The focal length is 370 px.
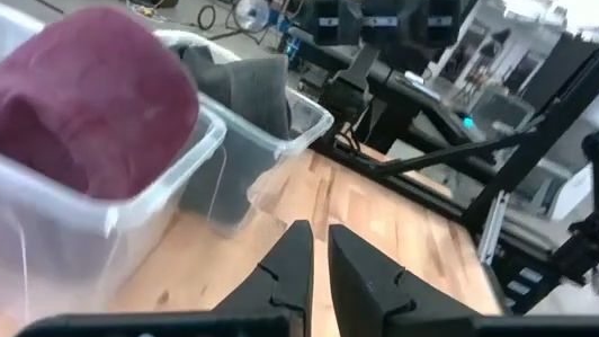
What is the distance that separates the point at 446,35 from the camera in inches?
18.61

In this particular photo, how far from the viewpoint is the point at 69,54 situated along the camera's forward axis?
1.017 feet

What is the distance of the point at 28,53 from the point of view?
321mm

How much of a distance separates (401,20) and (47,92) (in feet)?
1.339

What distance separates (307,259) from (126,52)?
11.99 inches

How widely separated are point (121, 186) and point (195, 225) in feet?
0.561

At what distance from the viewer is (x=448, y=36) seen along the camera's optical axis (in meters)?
0.473

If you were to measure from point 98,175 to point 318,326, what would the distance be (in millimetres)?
264

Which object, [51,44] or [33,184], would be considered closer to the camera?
[33,184]

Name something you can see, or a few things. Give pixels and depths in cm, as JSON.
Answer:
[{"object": "maroon hat", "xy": [97, 92], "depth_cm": 31.0}]

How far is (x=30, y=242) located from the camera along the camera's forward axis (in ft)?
0.799

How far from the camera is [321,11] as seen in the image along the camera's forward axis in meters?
0.499

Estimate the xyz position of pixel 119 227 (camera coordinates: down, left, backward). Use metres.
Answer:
(0.036, 0.111, -0.221)

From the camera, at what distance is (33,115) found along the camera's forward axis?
290 mm

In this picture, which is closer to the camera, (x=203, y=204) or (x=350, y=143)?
(x=203, y=204)

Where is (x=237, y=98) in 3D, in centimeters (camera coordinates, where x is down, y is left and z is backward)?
(-8.7, 7.9, -45.7)

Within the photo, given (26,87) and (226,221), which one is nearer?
(26,87)

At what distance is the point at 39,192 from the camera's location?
0.673 ft
